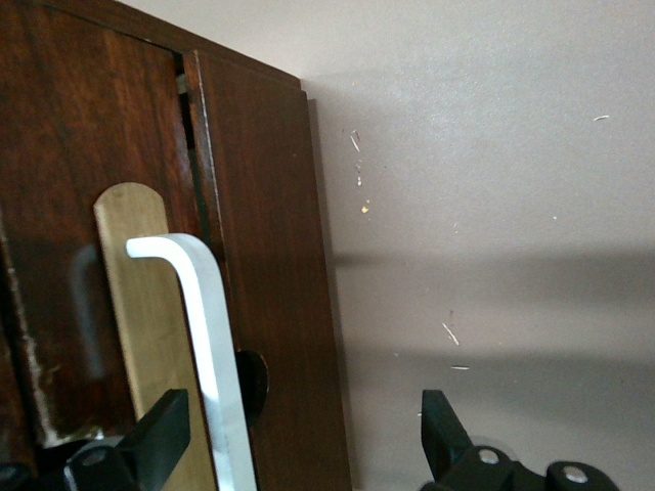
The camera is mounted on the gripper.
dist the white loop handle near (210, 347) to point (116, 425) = 4 cm
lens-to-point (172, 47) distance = 17 cm
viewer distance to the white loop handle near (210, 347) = 14 cm
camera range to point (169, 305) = 16 cm
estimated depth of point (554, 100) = 21 cm
